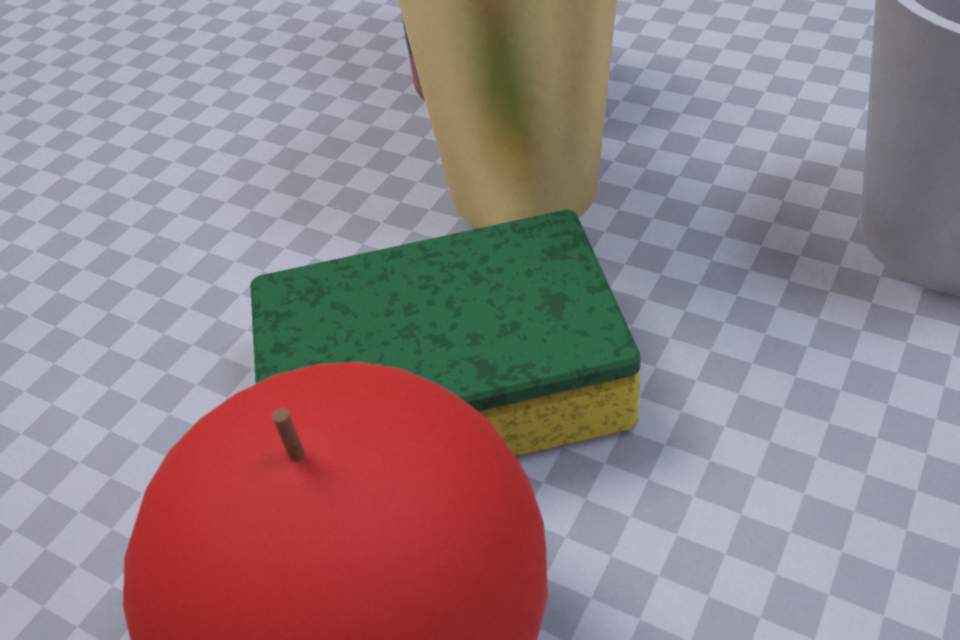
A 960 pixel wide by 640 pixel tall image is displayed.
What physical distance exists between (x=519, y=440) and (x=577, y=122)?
0.089 meters

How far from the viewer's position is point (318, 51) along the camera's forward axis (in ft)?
1.187

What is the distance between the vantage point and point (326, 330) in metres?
0.218

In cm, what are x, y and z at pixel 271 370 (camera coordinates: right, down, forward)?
(-4.7, 1.2, 21.1)

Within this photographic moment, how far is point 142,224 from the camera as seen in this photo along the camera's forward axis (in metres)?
0.297

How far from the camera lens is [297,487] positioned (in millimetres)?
138

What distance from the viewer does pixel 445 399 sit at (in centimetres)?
16.0

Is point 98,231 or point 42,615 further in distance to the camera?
point 98,231

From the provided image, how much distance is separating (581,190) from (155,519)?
0.164 metres

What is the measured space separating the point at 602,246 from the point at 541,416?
76 mm

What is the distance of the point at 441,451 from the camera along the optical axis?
0.146m

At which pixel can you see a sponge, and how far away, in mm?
(469,326), 214 mm

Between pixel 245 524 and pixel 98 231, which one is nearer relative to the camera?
pixel 245 524

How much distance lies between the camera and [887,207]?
23.8 cm

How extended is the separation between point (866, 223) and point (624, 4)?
155 mm

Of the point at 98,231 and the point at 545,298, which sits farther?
the point at 98,231

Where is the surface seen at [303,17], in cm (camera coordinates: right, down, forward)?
(-7.3, -12.5, 38.2)

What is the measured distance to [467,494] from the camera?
14.4cm
